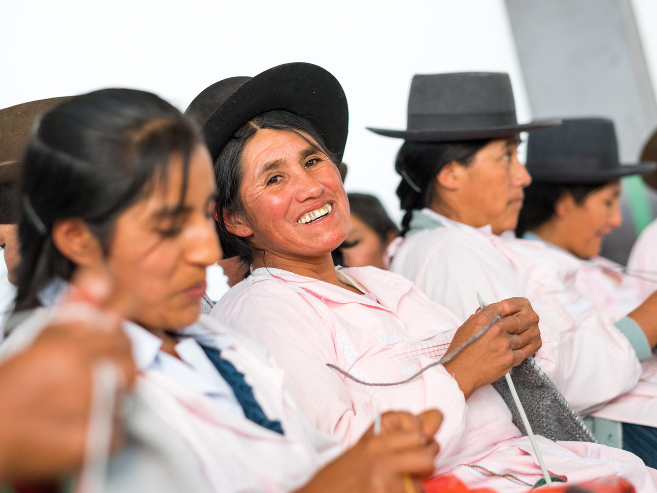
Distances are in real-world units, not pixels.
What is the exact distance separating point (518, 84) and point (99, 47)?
2.88 meters

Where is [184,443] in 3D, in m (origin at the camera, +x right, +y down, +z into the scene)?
(-0.22, 0.31, 1.06)

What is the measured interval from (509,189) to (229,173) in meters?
1.29

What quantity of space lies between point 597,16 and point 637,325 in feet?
10.1

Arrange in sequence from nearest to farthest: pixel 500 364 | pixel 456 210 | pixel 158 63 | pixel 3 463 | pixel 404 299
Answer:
1. pixel 3 463
2. pixel 500 364
3. pixel 404 299
4. pixel 456 210
5. pixel 158 63

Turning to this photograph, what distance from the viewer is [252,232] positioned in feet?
6.81

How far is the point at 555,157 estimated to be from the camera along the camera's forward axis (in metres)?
3.69

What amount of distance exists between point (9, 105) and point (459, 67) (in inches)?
108

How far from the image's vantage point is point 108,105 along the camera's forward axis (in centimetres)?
113

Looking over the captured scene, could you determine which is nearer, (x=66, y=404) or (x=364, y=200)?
(x=66, y=404)

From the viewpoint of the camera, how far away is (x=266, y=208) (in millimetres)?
1984

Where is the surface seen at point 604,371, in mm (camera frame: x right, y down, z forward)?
(958, 435, 2330)

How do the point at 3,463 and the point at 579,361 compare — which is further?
the point at 579,361

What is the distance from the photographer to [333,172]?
6.79 ft

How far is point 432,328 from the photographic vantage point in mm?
2004

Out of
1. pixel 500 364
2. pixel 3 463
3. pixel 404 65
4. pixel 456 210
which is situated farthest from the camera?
pixel 404 65

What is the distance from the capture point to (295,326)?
171 cm

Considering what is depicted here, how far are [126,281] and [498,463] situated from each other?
1049mm

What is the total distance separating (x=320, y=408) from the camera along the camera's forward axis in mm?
1551

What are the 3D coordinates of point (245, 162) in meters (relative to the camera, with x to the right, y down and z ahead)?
(-0.24, -0.25, 1.99)

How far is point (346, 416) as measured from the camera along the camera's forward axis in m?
1.58

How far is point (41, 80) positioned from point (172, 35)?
2.20ft

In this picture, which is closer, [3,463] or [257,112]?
[3,463]
